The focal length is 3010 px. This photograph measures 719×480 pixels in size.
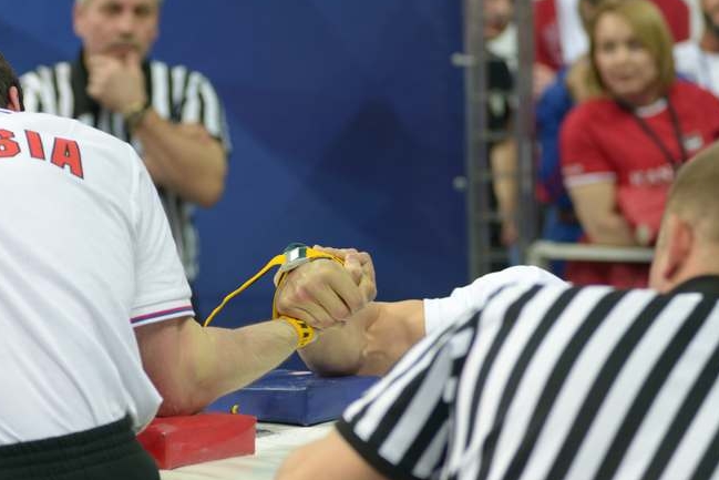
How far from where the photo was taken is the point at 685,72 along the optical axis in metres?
12.9

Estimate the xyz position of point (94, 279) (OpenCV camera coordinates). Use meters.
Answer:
(-0.40, 0.06, 4.51)

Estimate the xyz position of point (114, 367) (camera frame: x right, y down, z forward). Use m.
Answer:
(-0.37, 0.19, 4.53)

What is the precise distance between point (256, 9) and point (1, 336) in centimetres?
691

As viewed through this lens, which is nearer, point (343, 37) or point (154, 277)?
point (154, 277)

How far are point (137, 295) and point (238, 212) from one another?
615 cm

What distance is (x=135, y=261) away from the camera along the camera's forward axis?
15.8 feet

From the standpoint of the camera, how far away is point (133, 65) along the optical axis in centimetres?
986

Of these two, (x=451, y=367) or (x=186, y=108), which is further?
(x=186, y=108)

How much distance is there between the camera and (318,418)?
5426 mm

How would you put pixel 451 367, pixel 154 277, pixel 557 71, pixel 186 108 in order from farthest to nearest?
pixel 557 71, pixel 186 108, pixel 154 277, pixel 451 367

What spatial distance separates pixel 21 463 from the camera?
14.2 feet

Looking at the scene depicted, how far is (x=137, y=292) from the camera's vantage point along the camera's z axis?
4831 mm

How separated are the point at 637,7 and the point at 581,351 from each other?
24.9 ft

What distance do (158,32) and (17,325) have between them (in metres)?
6.32

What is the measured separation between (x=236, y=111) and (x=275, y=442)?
19.7 feet

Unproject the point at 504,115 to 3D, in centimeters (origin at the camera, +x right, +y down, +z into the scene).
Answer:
(61, -52, 1259)

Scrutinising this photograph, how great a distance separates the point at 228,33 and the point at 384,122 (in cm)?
108

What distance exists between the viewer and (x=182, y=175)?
980 cm

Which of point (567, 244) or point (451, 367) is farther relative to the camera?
point (567, 244)

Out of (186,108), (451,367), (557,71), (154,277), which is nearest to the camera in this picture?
(451,367)

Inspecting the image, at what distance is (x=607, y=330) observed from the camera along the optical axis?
10.3 feet

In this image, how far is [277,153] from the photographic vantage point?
37.0ft
